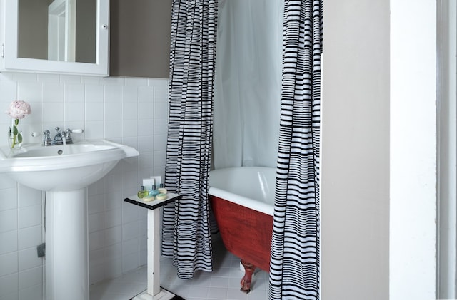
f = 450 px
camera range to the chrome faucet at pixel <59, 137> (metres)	2.3
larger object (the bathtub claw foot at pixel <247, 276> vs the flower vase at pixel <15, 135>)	bathtub claw foot
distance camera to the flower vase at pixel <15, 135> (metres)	2.2
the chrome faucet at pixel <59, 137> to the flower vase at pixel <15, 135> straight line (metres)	0.2
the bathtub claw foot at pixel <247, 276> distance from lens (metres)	2.5
